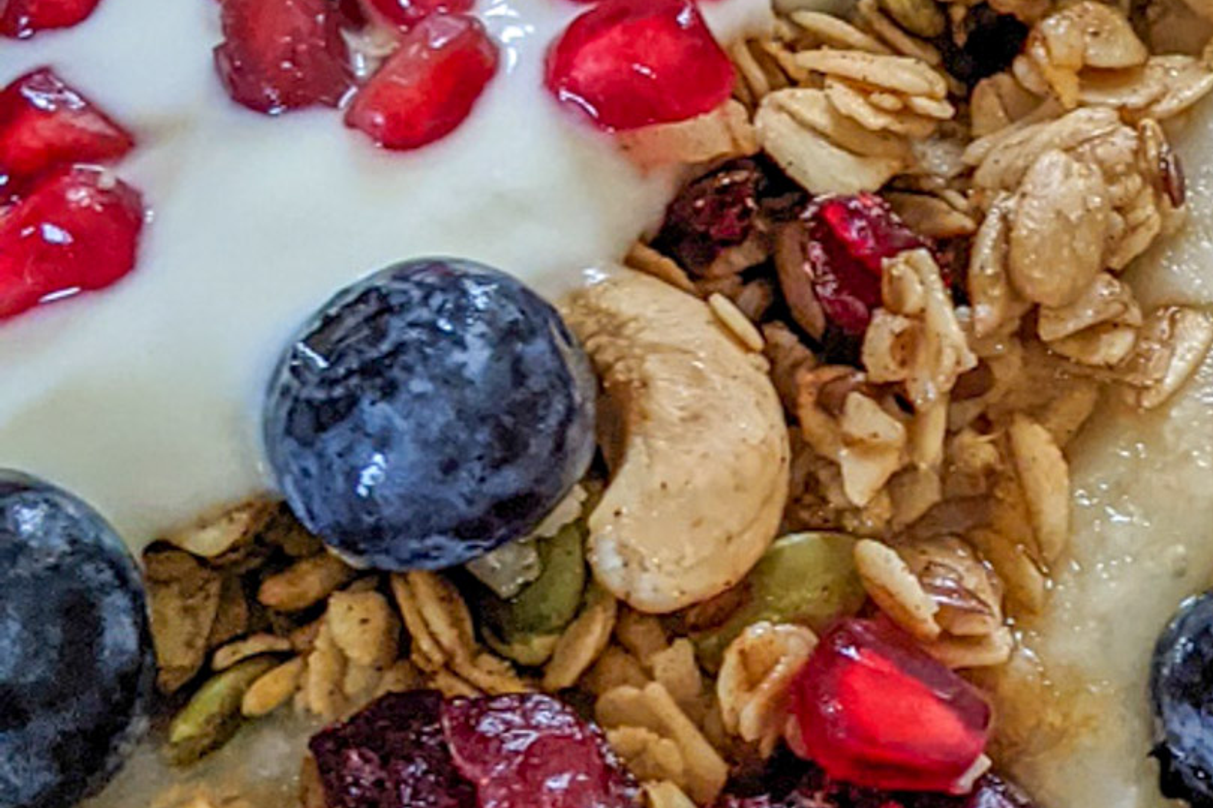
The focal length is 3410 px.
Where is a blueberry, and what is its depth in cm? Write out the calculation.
Location: (429, 414)
Endpoints: (276, 481), (579, 351)
Apparent size = sqrt((579 - 276)**2 + (481 - 351)**2) = 330 px
Real size ~ 1.6 cm
Depth = focal length * real size / apparent size = 3410 * 1.6 / 330 = 16.5 cm
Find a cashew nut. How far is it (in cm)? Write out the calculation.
Location: (678, 447)
Endpoints: (646, 275), (700, 603)
Apparent size = sqrt((700 - 646)**2 + (603 - 275)**2) = 332 px
Real size ~ 1.7 cm
Depth = focal length * real size / apparent size = 3410 * 1.7 / 332 = 17.5 cm
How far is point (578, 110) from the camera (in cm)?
18.6
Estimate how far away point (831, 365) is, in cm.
18.4
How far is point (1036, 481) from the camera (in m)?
0.180
